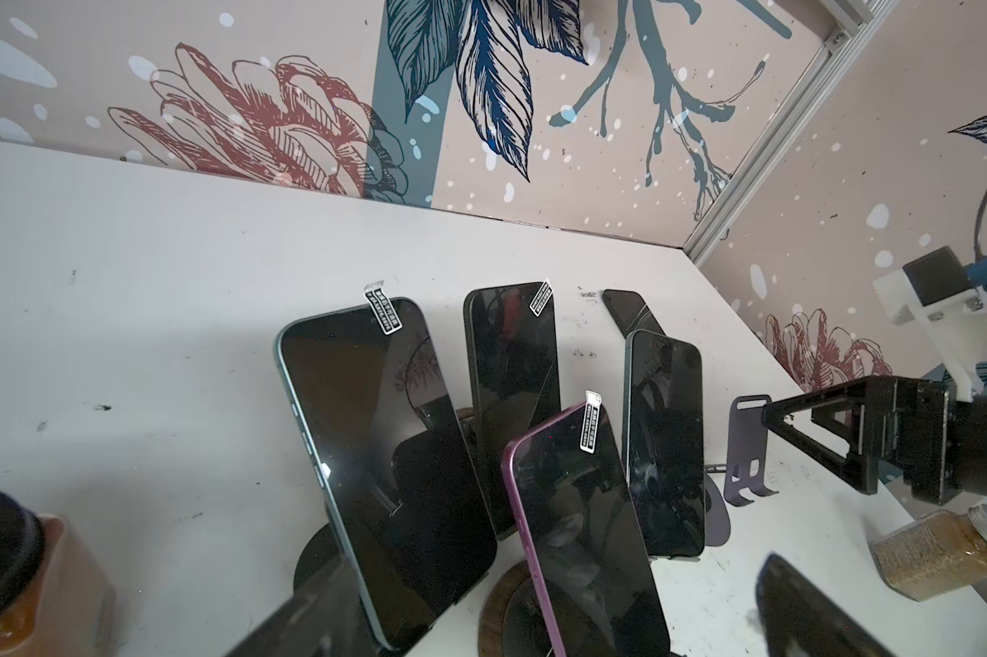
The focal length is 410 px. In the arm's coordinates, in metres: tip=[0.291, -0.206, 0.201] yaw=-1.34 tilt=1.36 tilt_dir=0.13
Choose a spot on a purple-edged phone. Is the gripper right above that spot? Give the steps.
Purple-edged phone: pixel (566, 486)
Going straight down, the gripper lands: below the picture
Offset right in the picture ≈ 0.040 m
Offset up in the picture ≈ 0.070 m
Picture right, in the arm's axes = (cos(yaw), sin(yaw)) = (cos(-1.34), sin(-1.34)) = (0.229, -0.973)
Picture up, in the arm's axes = (-sin(yaw), cos(yaw)) = (0.973, 0.229)
Move = offset right · picture right + offset up · picture up = 0.040 · (0.229, -0.973) + 0.070 · (0.973, 0.229) = (0.077, -0.023) m
Goal = tip + move = (0.291, -0.206) + (0.077, -0.023) = (0.368, -0.229) m
Length of the move = √(0.077² + (-0.023)²) = 0.080 m
Lined up (within 0.02 m)? 0.080 ≥ 0.02, so no
